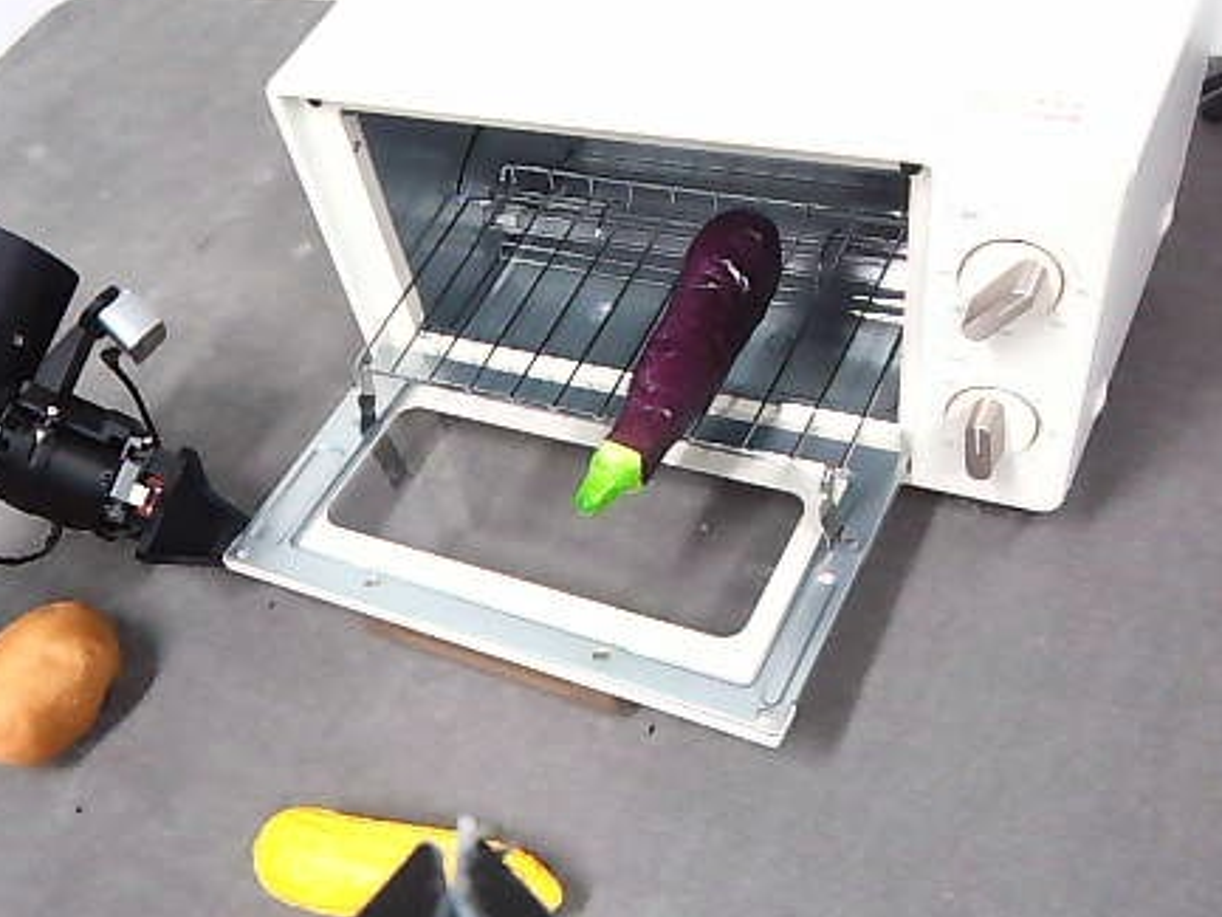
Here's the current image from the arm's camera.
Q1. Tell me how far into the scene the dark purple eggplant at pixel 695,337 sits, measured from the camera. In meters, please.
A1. 0.55 m

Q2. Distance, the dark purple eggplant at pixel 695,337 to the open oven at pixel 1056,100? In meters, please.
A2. 0.16 m

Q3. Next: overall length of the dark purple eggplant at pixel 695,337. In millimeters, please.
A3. 142 mm

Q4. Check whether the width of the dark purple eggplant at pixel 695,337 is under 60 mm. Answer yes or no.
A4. Yes

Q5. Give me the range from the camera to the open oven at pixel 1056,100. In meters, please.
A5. 0.44 m

